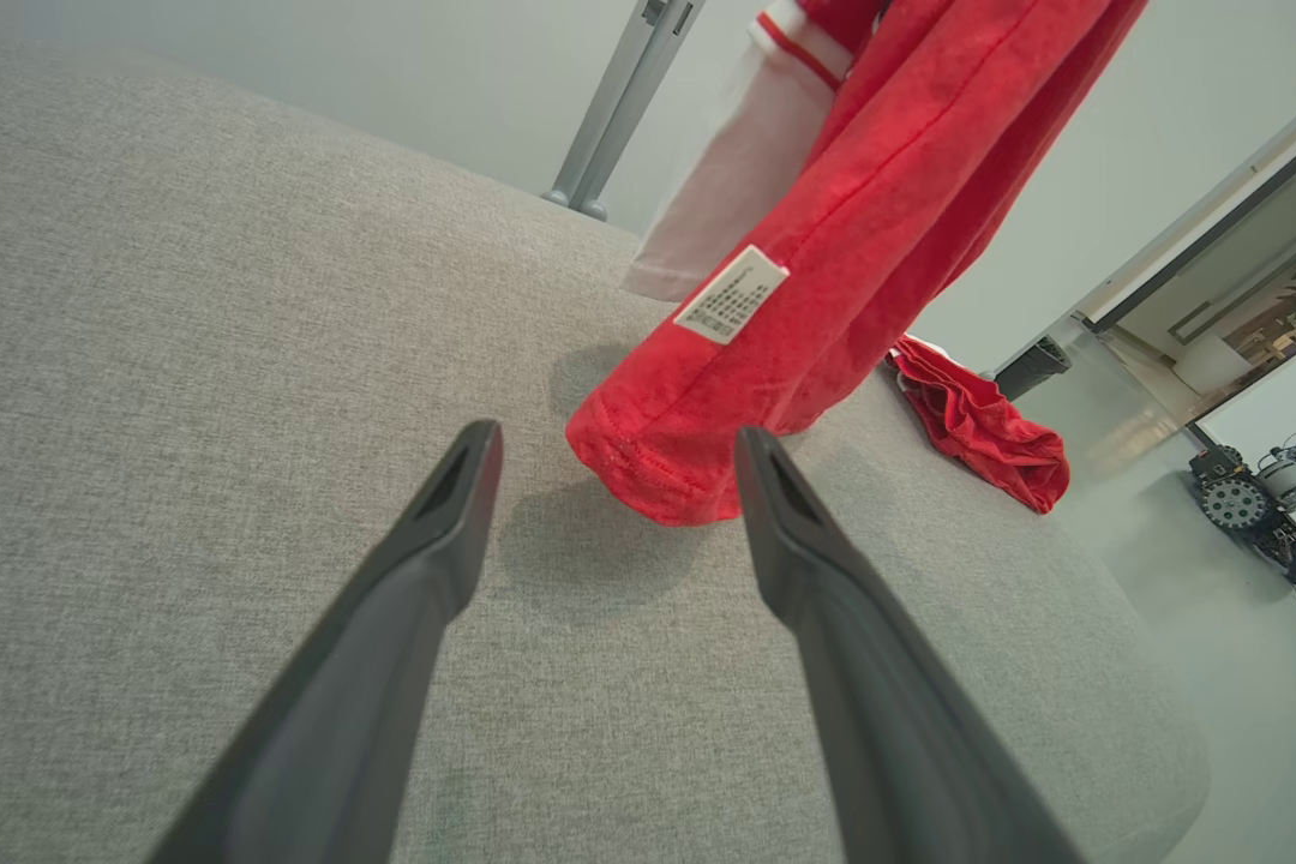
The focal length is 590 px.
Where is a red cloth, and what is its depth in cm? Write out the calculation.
Position in the image: (981, 433)
Edge pixels: (900, 375), (1068, 481)
Size in pixels = √((1068 - 900)² + (481 - 375)²) = 199 px
Actual size ≈ 16.0 cm
Distance from the camera = focal length · actual size / size in pixels = 590 · 16.0 / 199 = 47.4 cm
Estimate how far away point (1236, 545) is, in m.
2.174
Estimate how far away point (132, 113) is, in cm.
28.2
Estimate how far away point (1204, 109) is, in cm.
78.5
